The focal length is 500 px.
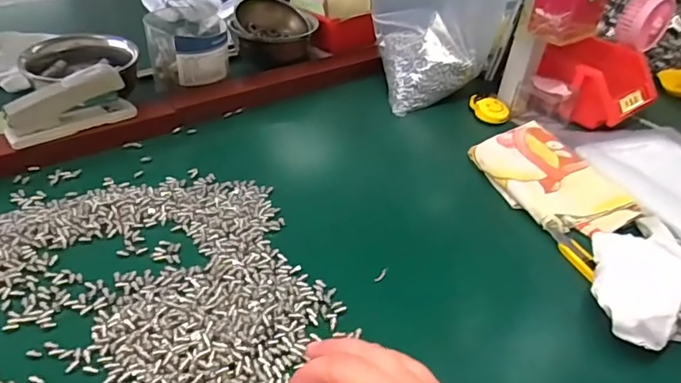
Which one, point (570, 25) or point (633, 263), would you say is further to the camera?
point (570, 25)

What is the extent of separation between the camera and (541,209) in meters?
0.493

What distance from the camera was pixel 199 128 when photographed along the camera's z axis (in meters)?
0.597

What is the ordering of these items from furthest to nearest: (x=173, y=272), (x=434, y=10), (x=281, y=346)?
(x=434, y=10)
(x=173, y=272)
(x=281, y=346)

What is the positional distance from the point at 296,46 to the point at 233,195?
0.982 ft

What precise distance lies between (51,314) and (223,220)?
0.154m

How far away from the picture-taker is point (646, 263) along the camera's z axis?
39.6 centimetres

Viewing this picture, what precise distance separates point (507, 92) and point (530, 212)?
0.224 m

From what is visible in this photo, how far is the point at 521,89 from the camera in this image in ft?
2.140

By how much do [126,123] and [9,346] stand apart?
27.4 centimetres

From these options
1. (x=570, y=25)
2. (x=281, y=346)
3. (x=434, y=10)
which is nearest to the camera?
(x=281, y=346)

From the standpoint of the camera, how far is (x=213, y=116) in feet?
2.038

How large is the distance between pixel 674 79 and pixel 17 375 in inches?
37.28

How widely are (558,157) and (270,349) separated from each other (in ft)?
1.235

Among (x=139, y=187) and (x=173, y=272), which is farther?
(x=139, y=187)

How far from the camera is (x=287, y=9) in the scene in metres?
0.750

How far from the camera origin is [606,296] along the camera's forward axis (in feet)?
1.264

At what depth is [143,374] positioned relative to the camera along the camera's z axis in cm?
33.7

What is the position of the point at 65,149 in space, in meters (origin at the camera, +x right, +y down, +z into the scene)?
(-0.289, -0.044, 0.527)

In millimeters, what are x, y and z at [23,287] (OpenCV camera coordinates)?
(-248, 75, 392)

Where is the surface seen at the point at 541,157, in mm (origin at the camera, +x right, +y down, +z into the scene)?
(219, -38, 549)

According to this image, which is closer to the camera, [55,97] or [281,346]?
[281,346]

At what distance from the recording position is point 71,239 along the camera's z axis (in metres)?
0.437
